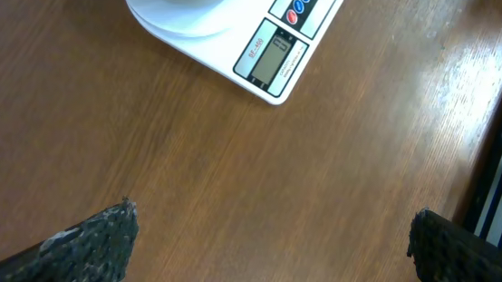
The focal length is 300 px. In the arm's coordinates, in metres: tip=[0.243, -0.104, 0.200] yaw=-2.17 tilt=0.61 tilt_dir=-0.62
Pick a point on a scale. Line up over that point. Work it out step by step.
Scale: pixel (251, 31)
Spot straight below the gripper: (274, 184)
Offset right in the image ≈ -0.026 m
Offset up in the image ≈ 0.155 m
Image right, in the arm's axes = (cos(yaw), sin(yaw)) = (cos(-2.17), sin(-2.17)) = (-0.564, -0.826)
Image up, in the arm's axes = (-sin(yaw), cos(yaw)) = (0.826, -0.564)
Move = offset right · image right + offset up · image up = -0.026 · (-0.564, -0.826) + 0.155 · (0.826, -0.564) = (0.143, -0.066) m
Target = tip + move = (0.243, -0.104) + (0.143, -0.066) = (0.386, -0.170) m
Length of the move = √(0.143² + (-0.066)²) = 0.157 m
Lined up already (within 0.02 m)? 0.157 ≥ 0.02, so no
